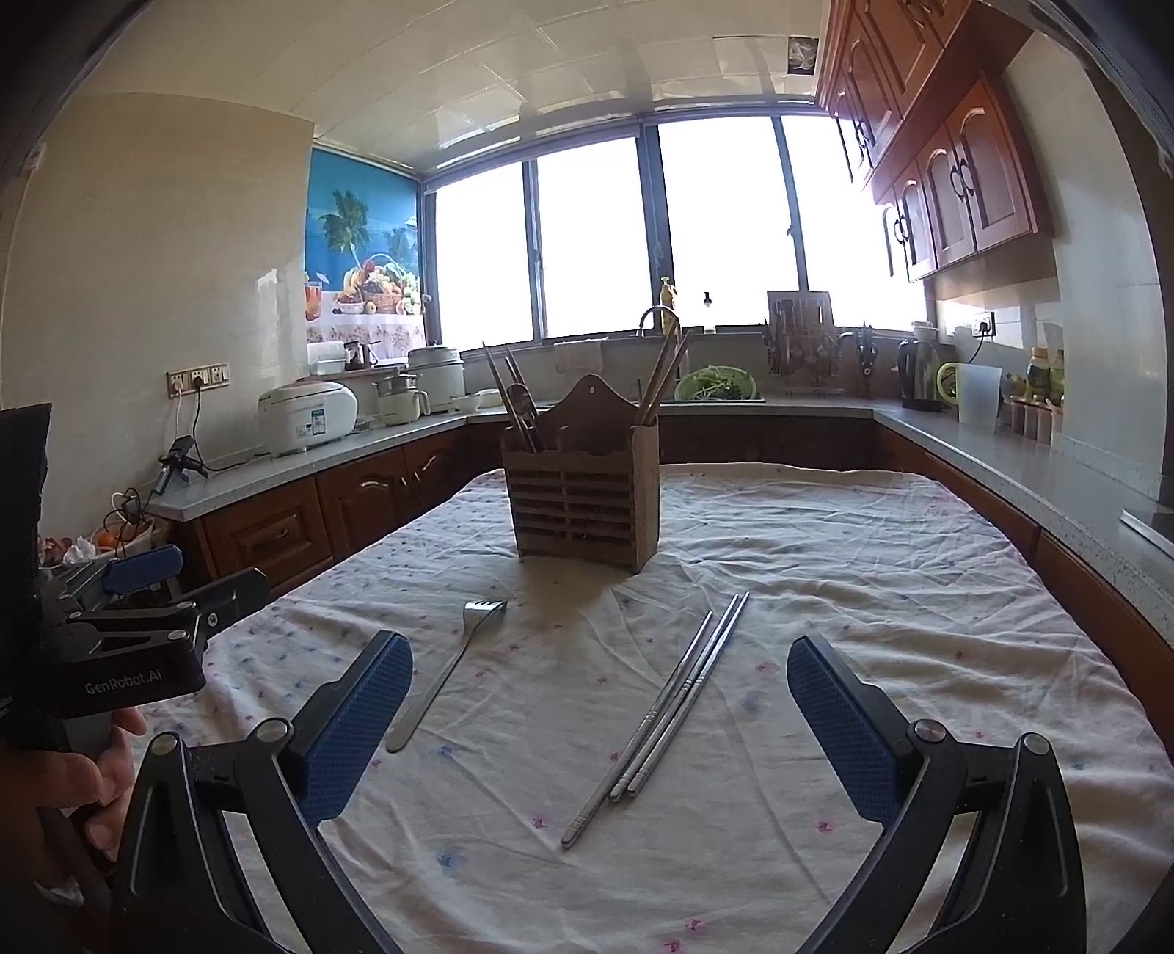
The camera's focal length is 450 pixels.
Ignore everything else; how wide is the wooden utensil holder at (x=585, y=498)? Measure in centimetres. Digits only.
16
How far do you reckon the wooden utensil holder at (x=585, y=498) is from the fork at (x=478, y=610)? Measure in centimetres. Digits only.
15
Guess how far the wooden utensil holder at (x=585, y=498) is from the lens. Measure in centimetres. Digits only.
43
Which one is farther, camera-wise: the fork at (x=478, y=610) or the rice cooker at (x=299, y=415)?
rice cooker
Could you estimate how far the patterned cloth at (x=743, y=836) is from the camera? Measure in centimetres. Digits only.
16
